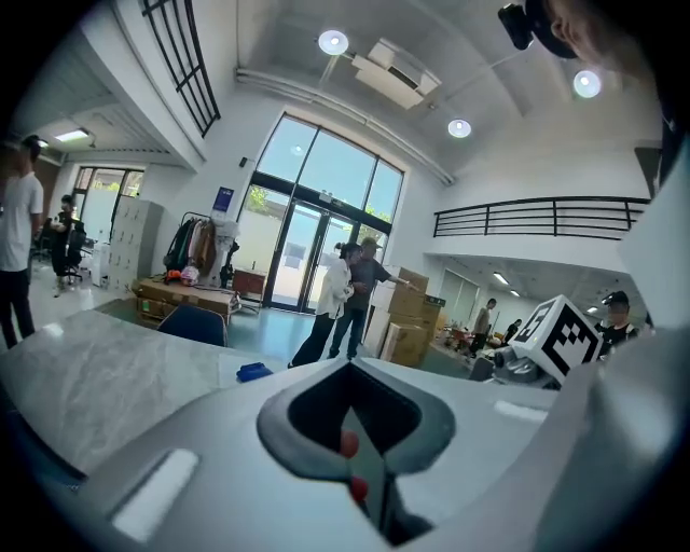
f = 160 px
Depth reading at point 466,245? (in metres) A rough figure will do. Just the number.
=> 3.3
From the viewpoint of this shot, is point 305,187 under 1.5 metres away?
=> No
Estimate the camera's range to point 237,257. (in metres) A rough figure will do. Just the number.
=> 2.8
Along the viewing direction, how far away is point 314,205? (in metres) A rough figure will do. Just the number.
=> 3.2
